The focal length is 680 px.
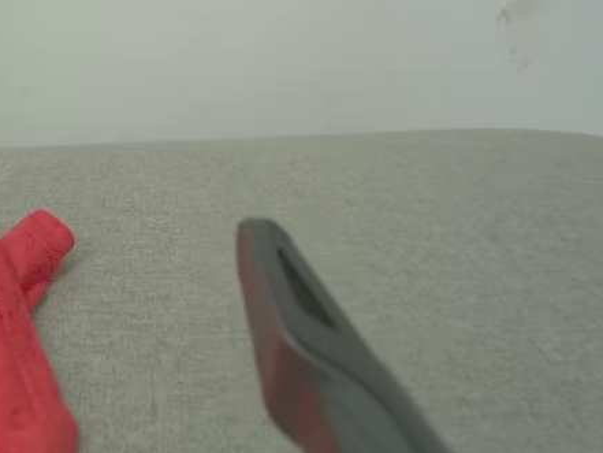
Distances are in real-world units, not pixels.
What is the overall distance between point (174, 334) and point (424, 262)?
0.12 m

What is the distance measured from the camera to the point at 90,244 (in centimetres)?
31.0

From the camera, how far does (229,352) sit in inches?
10.25

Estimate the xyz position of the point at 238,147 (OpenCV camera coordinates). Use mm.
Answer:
(-39, -50, 427)

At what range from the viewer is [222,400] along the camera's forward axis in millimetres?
241

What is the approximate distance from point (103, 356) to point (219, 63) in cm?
40.9

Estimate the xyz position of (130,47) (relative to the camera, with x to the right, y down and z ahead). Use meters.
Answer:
(-0.149, -0.162, 0.578)

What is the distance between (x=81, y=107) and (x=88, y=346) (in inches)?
15.74

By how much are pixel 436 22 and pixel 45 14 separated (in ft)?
1.12

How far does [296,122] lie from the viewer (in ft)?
2.14

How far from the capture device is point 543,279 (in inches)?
13.02

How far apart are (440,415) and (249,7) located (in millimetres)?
428

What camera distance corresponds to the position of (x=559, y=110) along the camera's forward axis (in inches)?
27.81

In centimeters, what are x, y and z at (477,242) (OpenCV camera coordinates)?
(7.9, 0.7, 35.0)

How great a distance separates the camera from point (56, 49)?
0.56 metres

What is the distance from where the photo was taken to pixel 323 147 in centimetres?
43.3

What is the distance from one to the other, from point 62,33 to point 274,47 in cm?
19.0

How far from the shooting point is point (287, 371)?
0.09m
